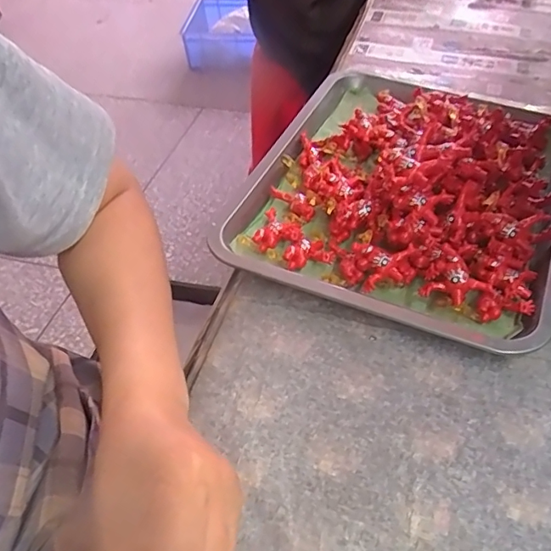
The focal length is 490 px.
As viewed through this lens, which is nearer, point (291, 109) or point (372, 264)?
point (372, 264)

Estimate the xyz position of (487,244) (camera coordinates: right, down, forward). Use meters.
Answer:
(0.160, -0.021, 0.367)

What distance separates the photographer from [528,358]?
32.3 cm

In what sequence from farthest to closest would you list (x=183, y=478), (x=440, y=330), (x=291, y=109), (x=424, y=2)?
(x=291, y=109), (x=424, y=2), (x=440, y=330), (x=183, y=478)

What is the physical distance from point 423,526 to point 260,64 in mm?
1307

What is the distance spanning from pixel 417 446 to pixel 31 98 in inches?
11.32

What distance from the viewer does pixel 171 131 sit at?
1.969 m

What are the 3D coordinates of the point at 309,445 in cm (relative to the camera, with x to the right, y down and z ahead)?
(2.1, 10.6, 29.0)

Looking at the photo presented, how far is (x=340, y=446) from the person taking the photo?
28.8 centimetres

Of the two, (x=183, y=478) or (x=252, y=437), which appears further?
(x=252, y=437)

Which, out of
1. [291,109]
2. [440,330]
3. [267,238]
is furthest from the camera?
[291,109]

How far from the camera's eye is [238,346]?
34.4 centimetres

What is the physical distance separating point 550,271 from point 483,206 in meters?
0.069

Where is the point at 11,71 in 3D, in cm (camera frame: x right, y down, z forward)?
(-12.8, -9.6, 27.0)

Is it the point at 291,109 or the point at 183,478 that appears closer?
the point at 183,478

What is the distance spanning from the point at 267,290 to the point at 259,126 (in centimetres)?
113.7

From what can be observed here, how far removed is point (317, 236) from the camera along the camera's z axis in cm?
40.5

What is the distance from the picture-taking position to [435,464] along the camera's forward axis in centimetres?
27.5

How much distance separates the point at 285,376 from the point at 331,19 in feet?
2.844

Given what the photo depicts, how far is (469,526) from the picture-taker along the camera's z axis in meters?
0.250

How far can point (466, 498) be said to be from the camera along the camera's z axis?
0.260m

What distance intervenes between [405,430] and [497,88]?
0.459 metres

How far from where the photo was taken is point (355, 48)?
0.654 metres
